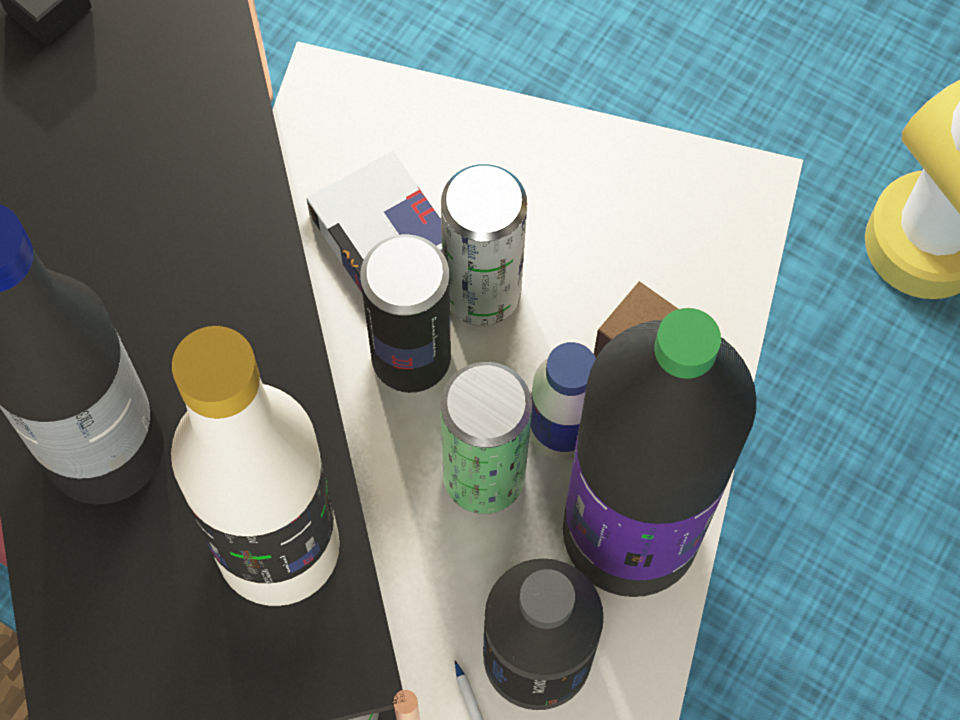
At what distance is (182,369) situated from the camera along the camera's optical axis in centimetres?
62.1

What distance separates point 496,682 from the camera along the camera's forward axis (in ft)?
3.395

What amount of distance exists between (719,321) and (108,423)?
51.2 cm

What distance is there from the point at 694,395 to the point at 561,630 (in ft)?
0.604

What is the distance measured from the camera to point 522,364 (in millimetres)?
1141

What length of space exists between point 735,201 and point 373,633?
1.631ft

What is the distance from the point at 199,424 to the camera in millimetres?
646

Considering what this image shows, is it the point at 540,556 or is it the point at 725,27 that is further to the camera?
the point at 725,27

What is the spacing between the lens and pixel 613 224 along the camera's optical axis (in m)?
1.182

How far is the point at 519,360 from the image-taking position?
114.2cm

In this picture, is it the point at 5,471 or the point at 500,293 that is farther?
the point at 500,293

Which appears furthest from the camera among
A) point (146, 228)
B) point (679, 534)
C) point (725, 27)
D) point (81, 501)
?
point (725, 27)

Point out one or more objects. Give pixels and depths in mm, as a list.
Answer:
- bottle [560,399]: 1036 mm

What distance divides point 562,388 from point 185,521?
27.3 cm

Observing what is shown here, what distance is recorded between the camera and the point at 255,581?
78.5 centimetres

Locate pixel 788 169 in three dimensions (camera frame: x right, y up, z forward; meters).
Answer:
(0.216, 0.133, 1.199)

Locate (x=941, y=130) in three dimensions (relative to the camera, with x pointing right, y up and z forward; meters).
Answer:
(0.279, 0.139, 1.036)

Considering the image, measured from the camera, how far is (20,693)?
72.64 inches
